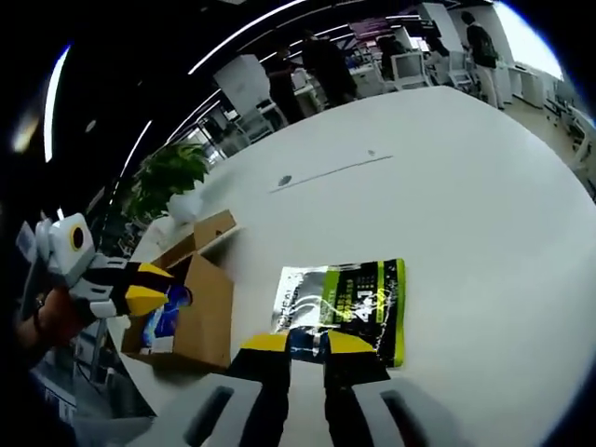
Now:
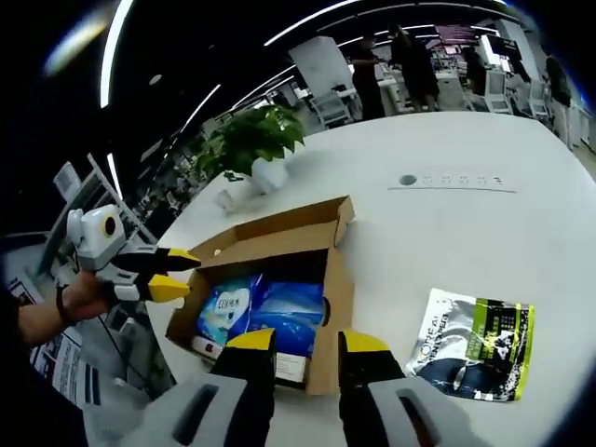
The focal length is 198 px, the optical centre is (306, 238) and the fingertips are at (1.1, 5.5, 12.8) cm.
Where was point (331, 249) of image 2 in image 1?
[194, 255]
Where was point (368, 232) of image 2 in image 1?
[247, 235]
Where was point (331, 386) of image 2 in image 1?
[204, 357]
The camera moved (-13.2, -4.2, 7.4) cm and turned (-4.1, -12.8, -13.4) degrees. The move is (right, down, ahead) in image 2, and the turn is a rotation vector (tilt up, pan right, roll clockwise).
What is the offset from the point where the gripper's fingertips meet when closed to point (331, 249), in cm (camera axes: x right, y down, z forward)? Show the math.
Match in image 1: (194, 255)
Lens distortion: too large to triangulate
Estimated depth ~ 21.5 cm
Right of the camera = (x - centre x) * depth / focal length = (331 - 306) * 21.5 / 198 = 2.7 cm
Down from the camera = (y - centre y) * depth / focal length = (249 - 238) * 21.5 / 198 = 1.2 cm
Offset = (right, down, depth) - fingertips = (2.7, 1.2, 21.5) - (1.1, 5.5, 12.8) = (1.6, -4.3, 8.7) cm
If I closed now, would that point be between the fingertips? no
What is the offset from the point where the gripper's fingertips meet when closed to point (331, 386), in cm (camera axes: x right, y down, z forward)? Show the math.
Match in image 1: (204, 357)
Lens distortion: too large to triangulate
Estimated depth ~ 14.5 cm
Right of the camera ~ 2.2 cm
Down from the camera ~ 13.8 cm
Offset = (right, down, depth) - fingertips = (2.2, 13.8, 14.5) - (1.1, 5.5, 12.8) = (1.1, 8.3, 1.7) cm
If I closed now, would that point be between the fingertips? no
